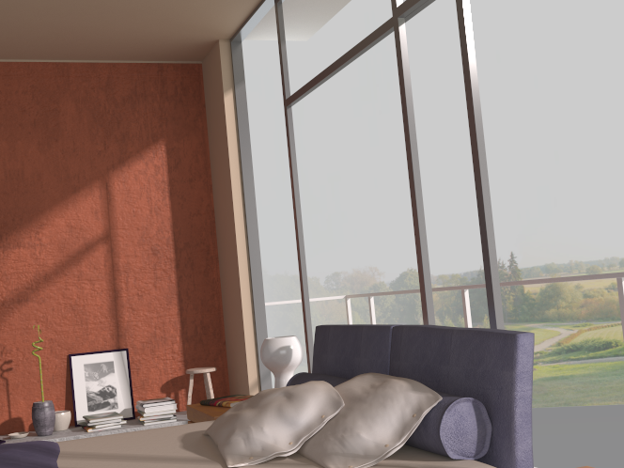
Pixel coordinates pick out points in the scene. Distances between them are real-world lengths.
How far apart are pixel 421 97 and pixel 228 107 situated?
57.0 ft

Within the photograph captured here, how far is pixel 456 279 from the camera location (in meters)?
22.7

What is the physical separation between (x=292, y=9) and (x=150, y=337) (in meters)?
2.78

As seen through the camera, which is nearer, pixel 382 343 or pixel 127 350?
pixel 382 343

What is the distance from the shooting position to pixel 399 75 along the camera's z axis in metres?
3.98

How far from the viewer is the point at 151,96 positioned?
6.86m

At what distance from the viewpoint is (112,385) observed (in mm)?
6447

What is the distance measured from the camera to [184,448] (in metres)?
3.14

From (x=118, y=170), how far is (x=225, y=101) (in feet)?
3.45

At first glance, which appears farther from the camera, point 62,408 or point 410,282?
point 410,282

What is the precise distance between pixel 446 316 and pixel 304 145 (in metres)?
6.38

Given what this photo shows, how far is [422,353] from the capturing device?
303cm

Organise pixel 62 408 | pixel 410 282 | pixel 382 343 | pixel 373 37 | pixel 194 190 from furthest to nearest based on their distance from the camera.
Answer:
pixel 410 282, pixel 194 190, pixel 62 408, pixel 373 37, pixel 382 343

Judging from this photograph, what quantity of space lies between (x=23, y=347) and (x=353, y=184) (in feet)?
58.8

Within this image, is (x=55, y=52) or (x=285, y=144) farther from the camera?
(x=285, y=144)

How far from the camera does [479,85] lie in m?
22.7

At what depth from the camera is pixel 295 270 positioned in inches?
952

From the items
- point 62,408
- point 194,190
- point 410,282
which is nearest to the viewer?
point 62,408

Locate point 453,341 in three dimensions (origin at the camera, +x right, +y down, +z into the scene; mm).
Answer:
(479, 365, 2841)

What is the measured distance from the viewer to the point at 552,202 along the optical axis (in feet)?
72.2

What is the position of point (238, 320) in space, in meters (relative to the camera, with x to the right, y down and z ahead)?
(-0.58, 0.68, 6.48)

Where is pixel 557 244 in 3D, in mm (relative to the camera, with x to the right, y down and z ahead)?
(6392, 284, 21913)

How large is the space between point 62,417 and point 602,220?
59.5 ft
